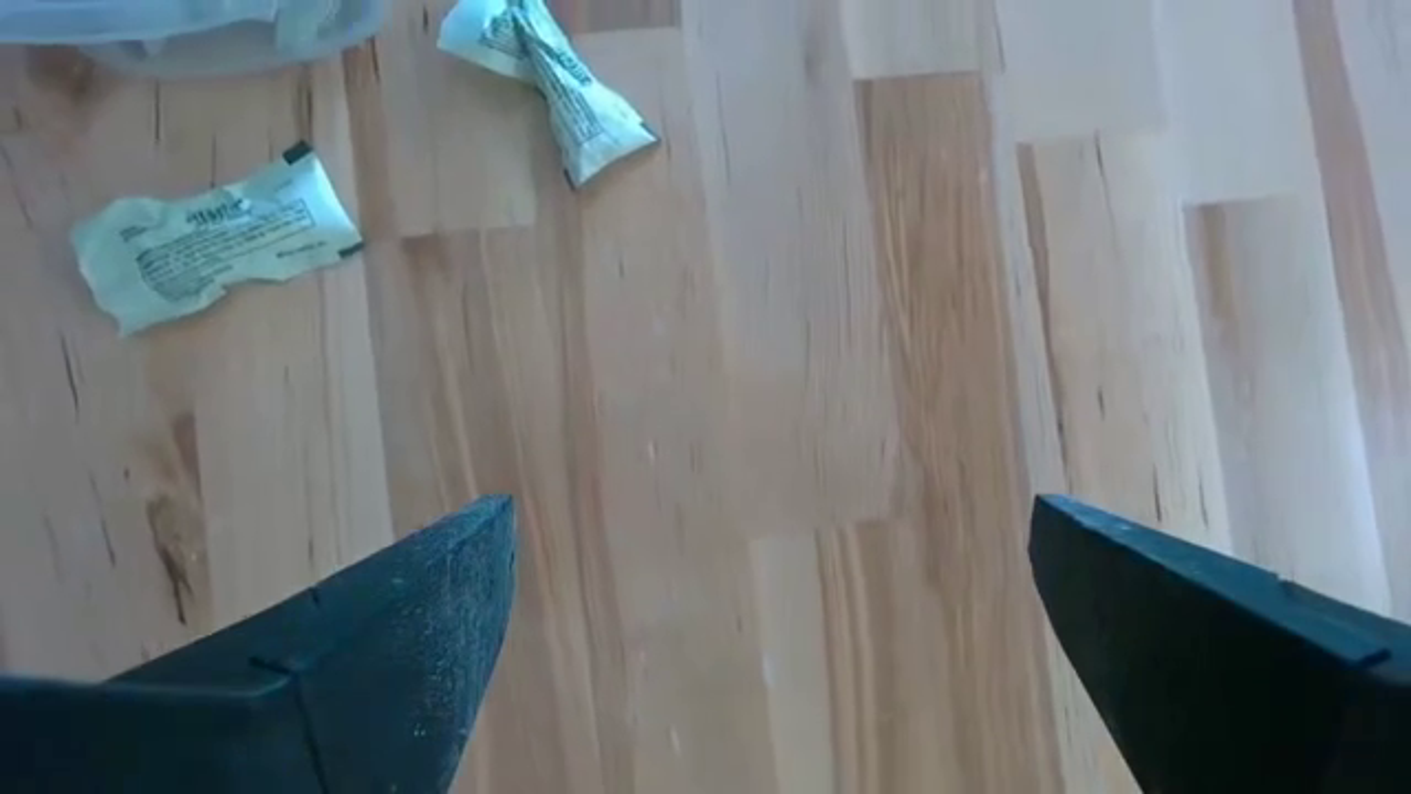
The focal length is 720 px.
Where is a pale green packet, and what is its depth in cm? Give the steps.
Location: (261, 230)
Edge pixels: (88, 279), (336, 196)
Apparent size = √((336 - 88)² + (279 - 196)²) = 262 px
Real size ≈ 6.0 cm
Distance from the camera = focal length × real size / apparent size = 720 × 6.0 / 262 = 16.5 cm
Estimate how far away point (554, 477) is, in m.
0.181
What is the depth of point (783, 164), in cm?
19.1
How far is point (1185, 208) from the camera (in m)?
0.201
